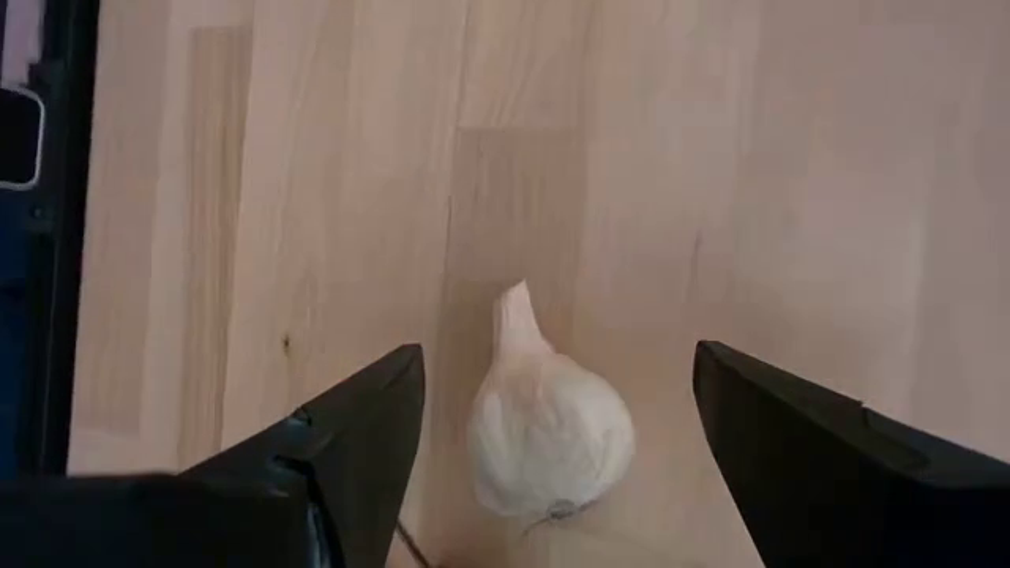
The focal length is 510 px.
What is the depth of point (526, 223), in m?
0.171
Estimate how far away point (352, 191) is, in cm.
19.2
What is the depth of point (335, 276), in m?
0.195
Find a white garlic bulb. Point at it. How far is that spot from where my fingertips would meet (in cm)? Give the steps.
Where the fingertips would meet: at (555, 371), depth ≈ 10.9 cm
White garlic bulb: at (553, 431), depth ≈ 12.6 cm
Ahead = object depth - fingertip depth = 12.6 - 10.9 = 1.7 cm
Right of the fingertips ≈ 0.1 cm
Down from the fingertips ≈ 1.8 cm
Total distance = √(ahead² + right² + down²) = √(1.7² + 0.1² + 1.8²) = 2.5 cm
